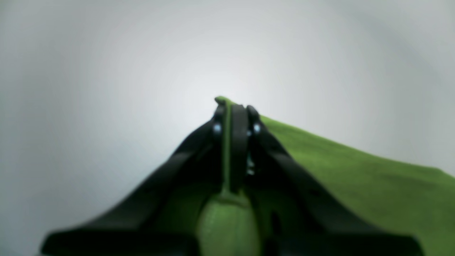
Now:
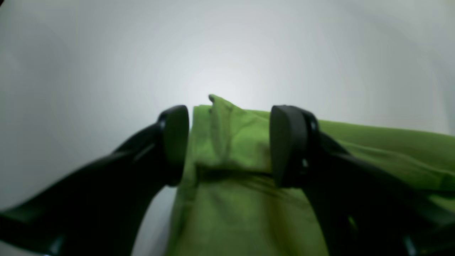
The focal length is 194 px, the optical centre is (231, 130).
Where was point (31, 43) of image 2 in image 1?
out of view
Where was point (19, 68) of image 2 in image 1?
out of view
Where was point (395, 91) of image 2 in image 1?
out of view
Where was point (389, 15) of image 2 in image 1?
out of view
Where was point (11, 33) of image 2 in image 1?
out of view
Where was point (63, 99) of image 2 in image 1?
out of view
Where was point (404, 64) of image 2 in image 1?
out of view
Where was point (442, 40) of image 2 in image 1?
out of view
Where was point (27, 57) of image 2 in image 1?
out of view
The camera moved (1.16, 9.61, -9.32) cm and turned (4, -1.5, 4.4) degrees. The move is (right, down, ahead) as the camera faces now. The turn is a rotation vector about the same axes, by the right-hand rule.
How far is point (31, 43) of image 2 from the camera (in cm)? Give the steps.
Same point in image 1: out of view, so can't triangulate
Depth ≈ 21.7 cm
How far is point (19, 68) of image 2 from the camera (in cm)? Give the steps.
Same point in image 1: out of view, so can't triangulate
Depth ≈ 20.5 cm
